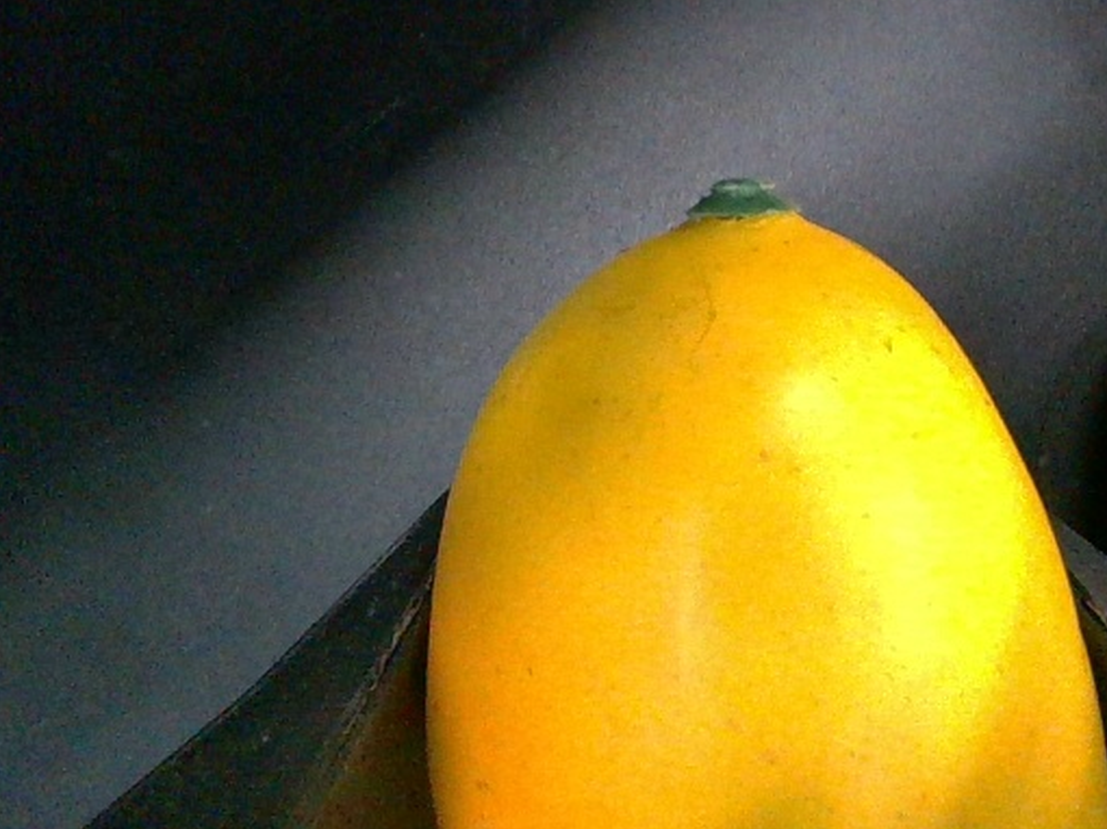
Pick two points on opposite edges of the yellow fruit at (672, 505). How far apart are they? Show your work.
Real span ≈ 5.2 cm
Edges: (448, 505), (1042, 505)
Apparent span = 1042 - 448 = 594 px
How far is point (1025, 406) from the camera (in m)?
0.121
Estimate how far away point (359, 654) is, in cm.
6.9
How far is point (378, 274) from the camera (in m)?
0.122
